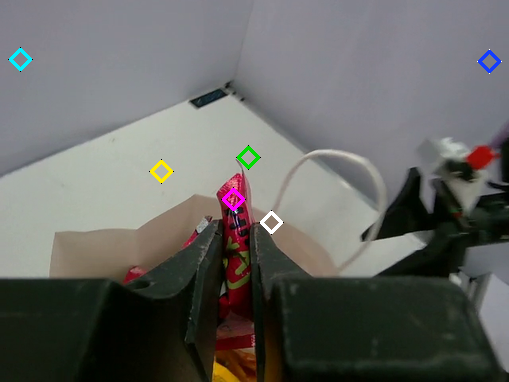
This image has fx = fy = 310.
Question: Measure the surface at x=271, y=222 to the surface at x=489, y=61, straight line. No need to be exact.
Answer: ~464 mm

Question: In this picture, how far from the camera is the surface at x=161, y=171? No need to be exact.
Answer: 613 mm.

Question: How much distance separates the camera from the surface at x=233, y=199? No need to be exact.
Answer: Estimated at 136 mm.

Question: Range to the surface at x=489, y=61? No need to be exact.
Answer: That's 480 mm.

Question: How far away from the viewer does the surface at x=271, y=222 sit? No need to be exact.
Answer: I'd say 285 mm.

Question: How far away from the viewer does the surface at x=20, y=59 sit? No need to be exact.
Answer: It's roughly 421 mm from the lens.

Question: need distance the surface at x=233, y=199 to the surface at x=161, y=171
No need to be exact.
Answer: Around 507 mm, point to point.

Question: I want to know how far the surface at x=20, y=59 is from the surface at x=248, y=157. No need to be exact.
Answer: That's roughly 427 mm.

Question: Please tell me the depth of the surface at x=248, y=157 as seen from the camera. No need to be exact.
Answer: About 699 mm from the camera.

